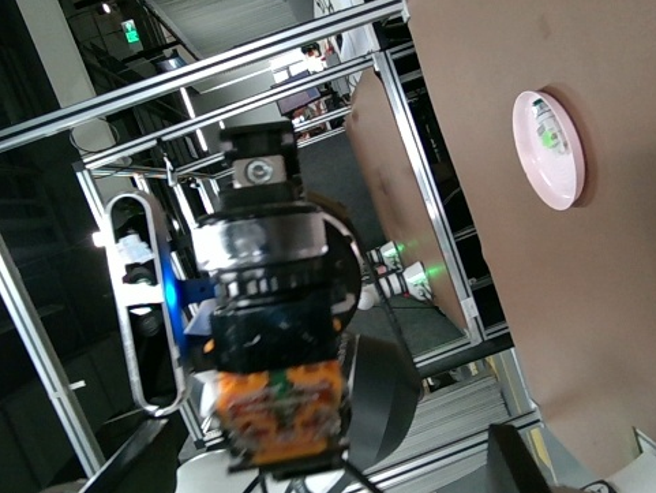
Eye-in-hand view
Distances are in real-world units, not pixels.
How far apart, point to point, are pixel (528, 306) and pixel (30, 331)?
=> Measured point to point, pixel (528, 306) and pixel (30, 331) are 1.213 m apart.
Who's farther from the camera here, pixel (591, 260) or pixel (516, 309)?
=> In terms of distance to the camera, between pixel (591, 260) and pixel (516, 309) the larger belongs to pixel (516, 309).
From the camera, how far is pixel (528, 306)?
=> The depth at pixel (528, 306) is 1.158 m.
Give the range difference of pixel (529, 410) relative to pixel (257, 202).
=> Relative to the camera, pixel (529, 410) is deeper than pixel (257, 202) by 1.203 m.
closer one? pixel (608, 292) / pixel (30, 331)
=> Of pixel (608, 292) and pixel (30, 331), the shallower in depth is pixel (608, 292).
Length of the straight line joining pixel (516, 309) and pixel (529, 410)?
=> Pixel (516, 309) and pixel (529, 410) sit about 0.357 m from each other.
